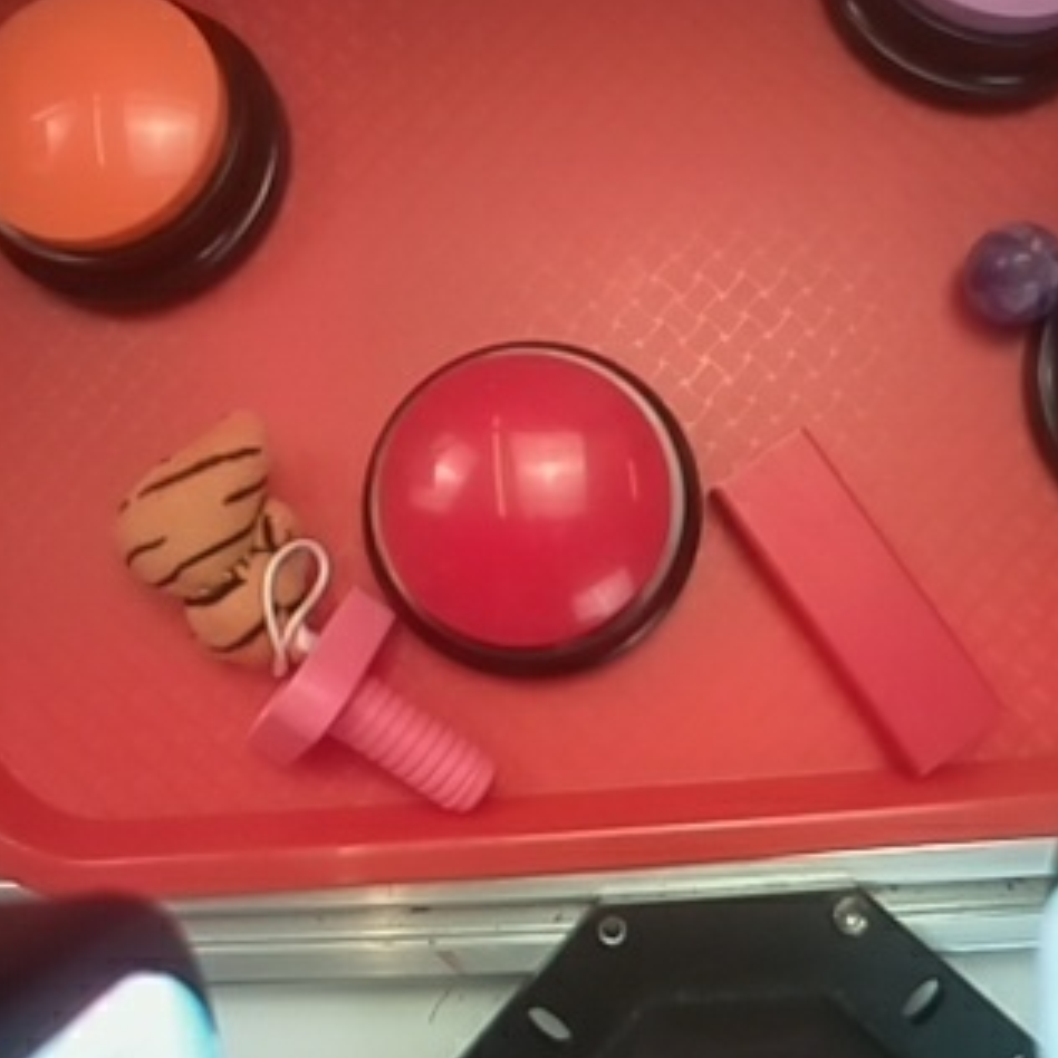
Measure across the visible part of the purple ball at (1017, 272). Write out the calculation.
Actual size ≈ 2.5 cm
Opposite edges: (1017, 225), (1017, 326)
Size in the image = 326 - 225 = 101 px
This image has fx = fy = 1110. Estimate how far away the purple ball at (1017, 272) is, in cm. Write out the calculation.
Distance = focal length · actual size / size in the image = 1110 · 2.5 / 101 = 27.5 cm
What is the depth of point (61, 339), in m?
0.295
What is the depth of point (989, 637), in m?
0.288
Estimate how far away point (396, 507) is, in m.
0.261
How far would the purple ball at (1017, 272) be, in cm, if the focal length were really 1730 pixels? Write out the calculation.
Distance = focal length · actual size / size in the image = 1730 · 2.5 / 101 = 42.8 cm
